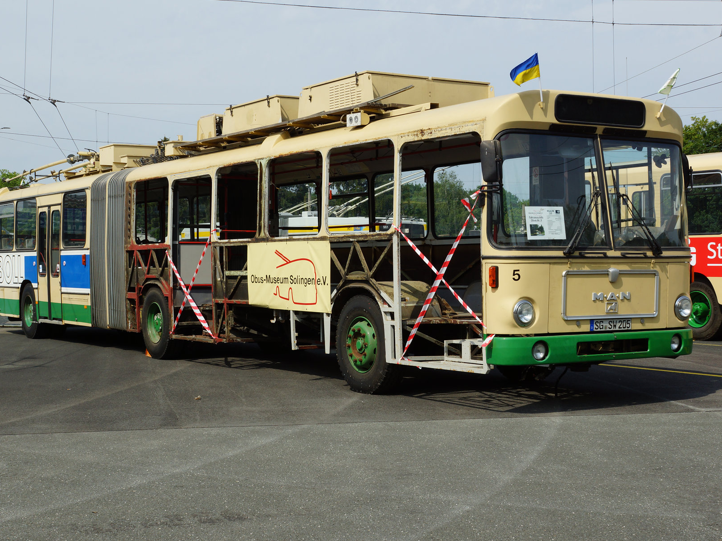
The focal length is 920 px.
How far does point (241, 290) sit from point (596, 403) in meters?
5.11

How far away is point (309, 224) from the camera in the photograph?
11787 mm

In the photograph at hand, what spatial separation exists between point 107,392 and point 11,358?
456 centimetres

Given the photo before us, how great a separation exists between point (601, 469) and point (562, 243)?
9.05 ft

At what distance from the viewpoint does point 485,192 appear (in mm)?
8425

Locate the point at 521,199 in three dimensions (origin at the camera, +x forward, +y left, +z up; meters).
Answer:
(8.49, -1.48, 0.66)

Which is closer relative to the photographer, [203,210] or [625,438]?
[625,438]

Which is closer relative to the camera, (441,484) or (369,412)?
(441,484)

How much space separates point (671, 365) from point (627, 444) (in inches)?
217

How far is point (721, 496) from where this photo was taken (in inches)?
222

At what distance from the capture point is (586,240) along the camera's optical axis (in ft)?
28.7

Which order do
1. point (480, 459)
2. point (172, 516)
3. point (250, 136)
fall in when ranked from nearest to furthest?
point (172, 516)
point (480, 459)
point (250, 136)

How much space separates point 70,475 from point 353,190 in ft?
19.6

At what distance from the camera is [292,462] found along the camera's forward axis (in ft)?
22.1

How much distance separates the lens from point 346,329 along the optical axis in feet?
33.2

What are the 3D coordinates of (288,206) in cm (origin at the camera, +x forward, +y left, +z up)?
(1229, 97, 86)

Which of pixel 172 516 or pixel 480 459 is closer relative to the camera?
pixel 172 516

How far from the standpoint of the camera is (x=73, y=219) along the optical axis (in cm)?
1619

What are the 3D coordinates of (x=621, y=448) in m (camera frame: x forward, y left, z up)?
(7.04, -2.01, -1.37)

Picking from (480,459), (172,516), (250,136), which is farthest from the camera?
(250,136)

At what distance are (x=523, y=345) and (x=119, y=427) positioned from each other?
3.72 meters

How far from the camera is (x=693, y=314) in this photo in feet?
54.3

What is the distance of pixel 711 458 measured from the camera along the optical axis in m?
6.67
